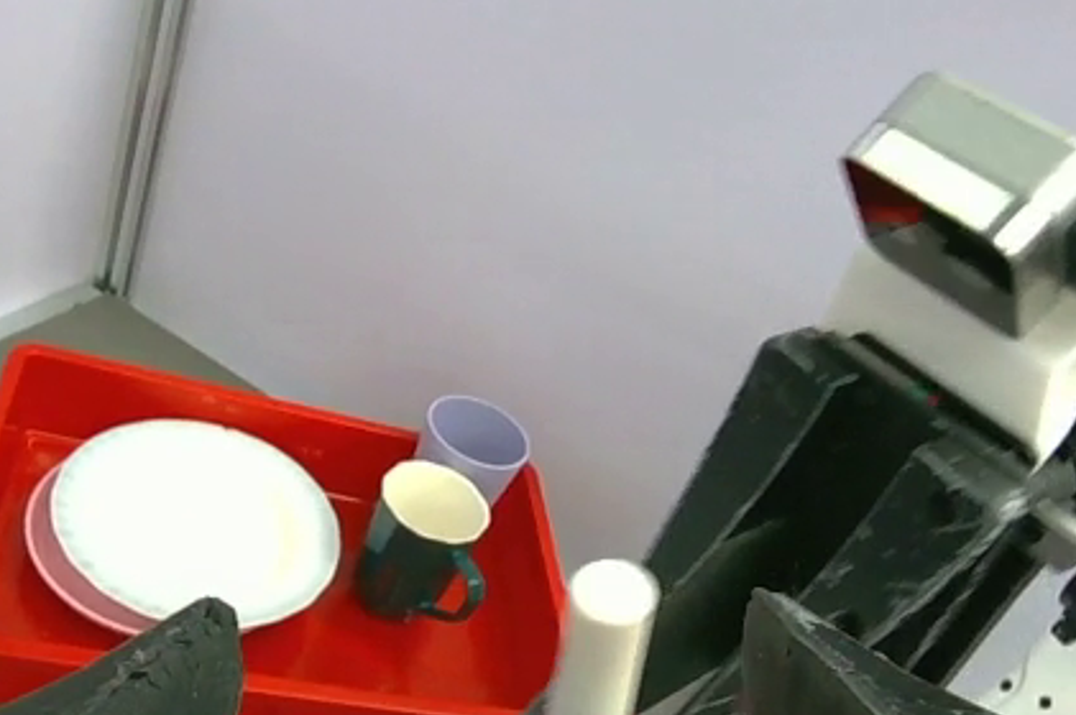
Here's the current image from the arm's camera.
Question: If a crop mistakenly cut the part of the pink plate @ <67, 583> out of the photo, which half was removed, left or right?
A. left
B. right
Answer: A

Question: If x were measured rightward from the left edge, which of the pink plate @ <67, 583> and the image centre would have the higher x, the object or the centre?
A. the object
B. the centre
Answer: B

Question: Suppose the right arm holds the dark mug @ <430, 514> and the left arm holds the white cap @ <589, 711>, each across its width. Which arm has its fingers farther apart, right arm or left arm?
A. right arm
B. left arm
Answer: A

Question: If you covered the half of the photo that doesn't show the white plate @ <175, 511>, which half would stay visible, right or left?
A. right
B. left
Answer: B

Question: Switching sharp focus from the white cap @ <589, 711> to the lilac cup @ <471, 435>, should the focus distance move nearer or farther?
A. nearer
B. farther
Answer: B

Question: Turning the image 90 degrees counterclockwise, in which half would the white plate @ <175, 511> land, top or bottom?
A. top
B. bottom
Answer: B

